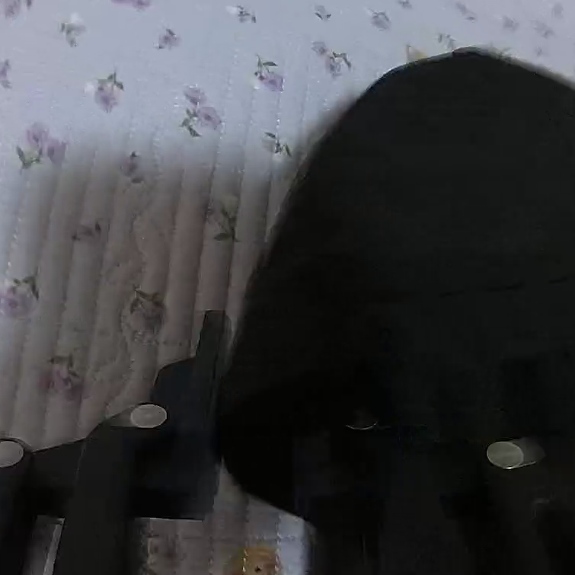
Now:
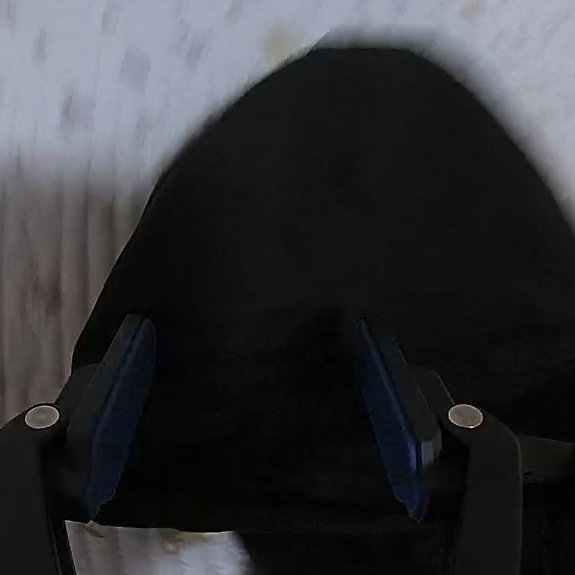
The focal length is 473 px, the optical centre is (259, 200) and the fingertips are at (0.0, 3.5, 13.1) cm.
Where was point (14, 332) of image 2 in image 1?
[104, 337]
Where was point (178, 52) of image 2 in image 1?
[314, 58]
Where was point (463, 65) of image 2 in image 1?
out of view
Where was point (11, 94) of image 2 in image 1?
[129, 83]
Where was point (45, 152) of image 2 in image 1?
[162, 146]
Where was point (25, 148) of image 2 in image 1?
[141, 139]
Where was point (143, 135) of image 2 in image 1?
[274, 137]
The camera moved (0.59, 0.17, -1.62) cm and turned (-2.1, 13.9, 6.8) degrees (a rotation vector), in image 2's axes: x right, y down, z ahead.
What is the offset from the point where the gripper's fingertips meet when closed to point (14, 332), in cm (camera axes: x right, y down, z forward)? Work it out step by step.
In image 1: (104, 337)
Lens distortion: too large to triangulate
Estimated depth ≈ 14.3 cm
Right of the camera ≈ -8.5 cm
Down from the camera ≈ 4.6 cm
Offset = (right, down, depth) - fingertips = (-8.5, 4.6, 14.3) - (0.0, 3.5, 13.1) = (-8.5, 1.1, 1.2) cm
Between the fingers? no
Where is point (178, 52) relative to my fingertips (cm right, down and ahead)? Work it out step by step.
In image 1: (314, 58)
Lens distortion: too large to triangulate
Estimated depth ≈ 21.4 cm
Right of the camera ≈ -3.8 cm
Down from the camera ≈ -7.0 cm
Offset = (right, down, depth) - fingertips = (-3.8, -7.0, 21.4) - (0.0, 3.5, 13.1) = (-3.8, -10.5, 8.3) cm
Between the fingers? no
